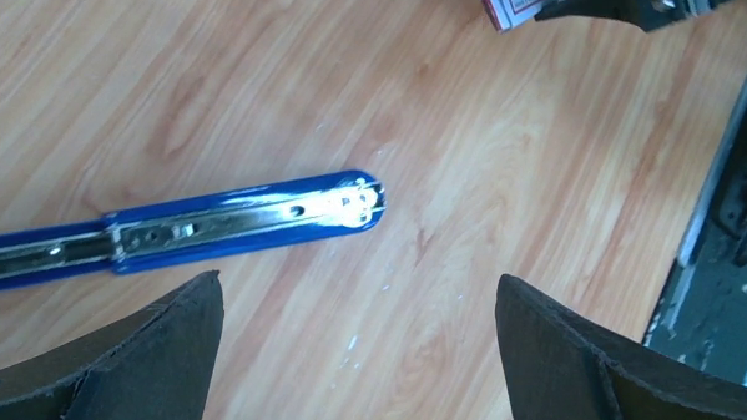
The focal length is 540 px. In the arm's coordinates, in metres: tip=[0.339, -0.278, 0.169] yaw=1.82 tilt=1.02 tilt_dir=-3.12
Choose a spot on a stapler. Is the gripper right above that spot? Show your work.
Stapler: at (236, 219)
Where the gripper would land: (257, 276)
Offset right in the picture ~ -0.016 m
Offset up in the picture ~ 0.029 m
Picture right, in the arm's axes = (cos(yaw), sin(yaw)) = (cos(1.82), sin(1.82)) = (-0.247, 0.969)
Picture up, in the arm's axes = (-sin(yaw), cos(yaw)) = (-0.969, -0.247)
Move = offset right * picture right + offset up * picture up = -0.016 * (-0.247, 0.969) + 0.029 * (-0.969, -0.247) = (-0.024, -0.023) m
Goal = tip + move = (0.339, -0.278) + (-0.024, -0.023) = (0.315, -0.301) m
Distance to move = sqrt((-0.024)**2 + (-0.023)**2) = 0.033 m
Lined up (within 0.02 m)? 0.033 >= 0.02, so no
